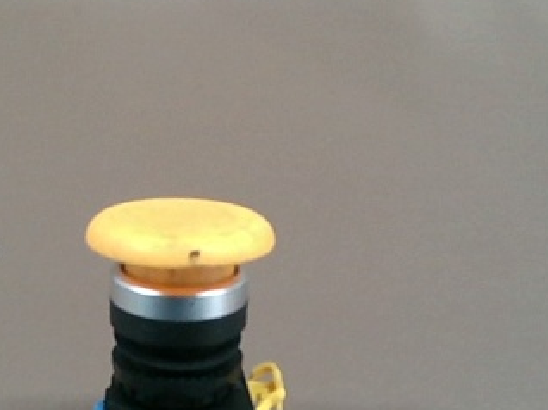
The camera is separated from the round orange cap near [178, 235] by 0.126 metres.
The camera is separated from point [355, 86] by 0.320 metres.
The camera is separated from point [357, 379] by 0.207 metres.
The camera is separated from point [186, 33] by 0.343 metres.
The camera is separated from point [414, 62] by 0.338 metres.
The camera is separated from point [112, 47] by 0.331 metres.
The distance between the lens and point [30, 90] is 0.302 metres.
